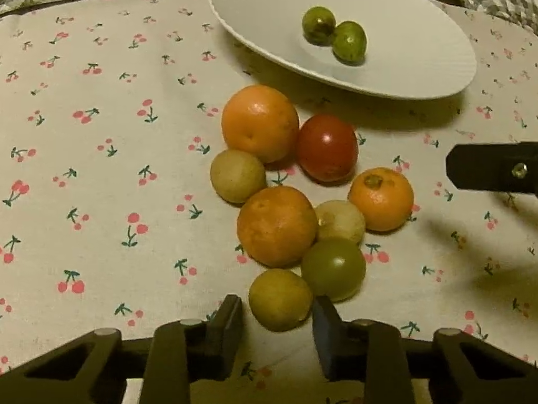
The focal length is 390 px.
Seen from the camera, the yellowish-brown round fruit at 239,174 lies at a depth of 19 centimetres.
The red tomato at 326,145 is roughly 3 centimetres across.
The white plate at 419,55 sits 29 centimetres from the camera.
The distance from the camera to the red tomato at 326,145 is 20 centimetres.
